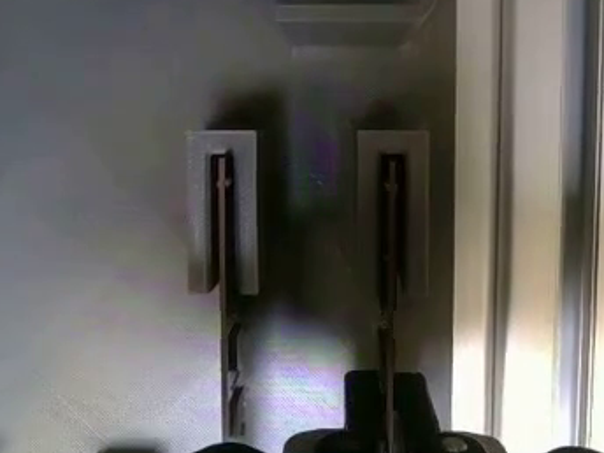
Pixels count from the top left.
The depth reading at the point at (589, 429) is 17.8 cm.
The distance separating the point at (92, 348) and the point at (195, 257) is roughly 4.8 cm.
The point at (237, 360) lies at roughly 17.5 cm from the camera.
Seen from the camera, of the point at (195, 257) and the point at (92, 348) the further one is the point at (92, 348).
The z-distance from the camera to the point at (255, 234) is 14.8 cm.
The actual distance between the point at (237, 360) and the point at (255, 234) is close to 4.2 cm.
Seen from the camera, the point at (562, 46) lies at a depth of 16.3 cm.
